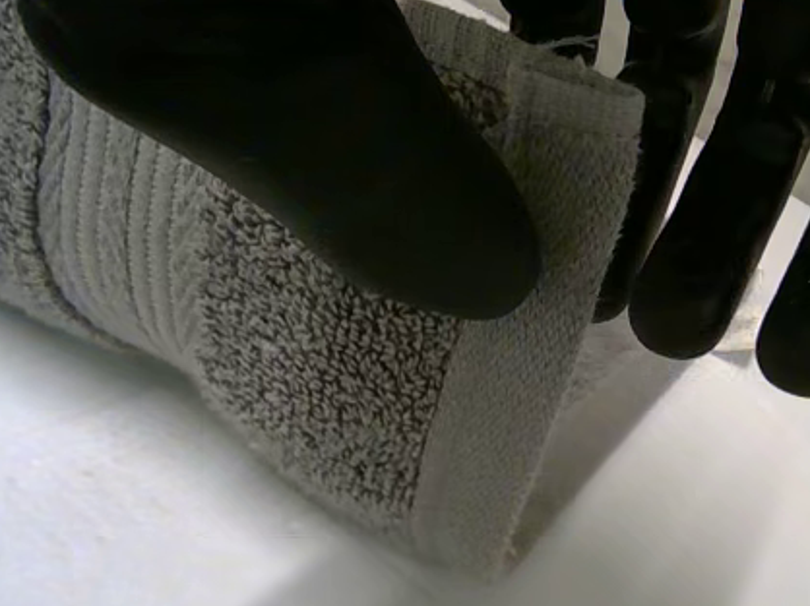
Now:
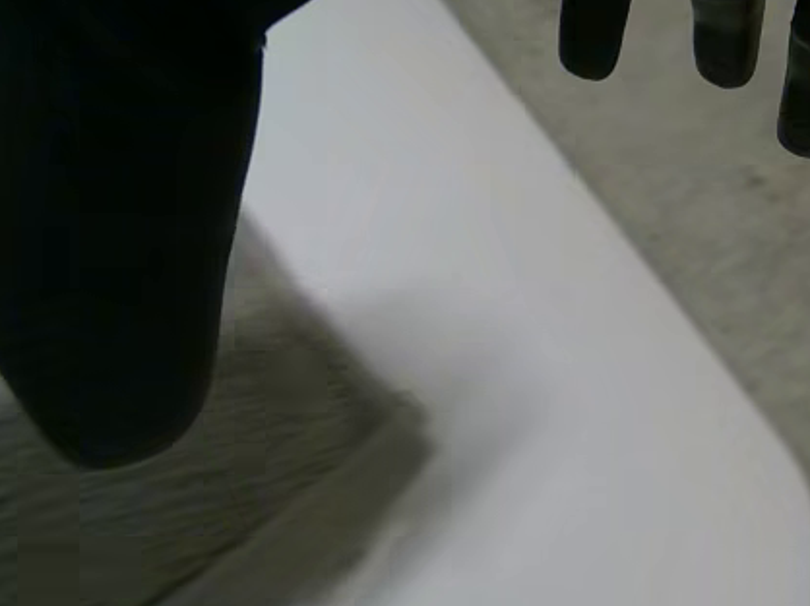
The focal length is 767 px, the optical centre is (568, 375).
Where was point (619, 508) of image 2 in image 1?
out of view
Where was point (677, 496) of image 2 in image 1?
out of view
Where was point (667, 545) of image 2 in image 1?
out of view
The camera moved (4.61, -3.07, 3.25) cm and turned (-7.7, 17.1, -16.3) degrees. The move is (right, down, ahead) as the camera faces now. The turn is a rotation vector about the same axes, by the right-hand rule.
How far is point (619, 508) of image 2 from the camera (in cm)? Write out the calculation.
Match in image 1: out of view, so can't triangulate
Depth by eye ≈ 37.6 cm
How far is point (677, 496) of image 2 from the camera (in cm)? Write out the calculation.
Match in image 1: out of view, so can't triangulate
Depth by eye ≈ 43.2 cm
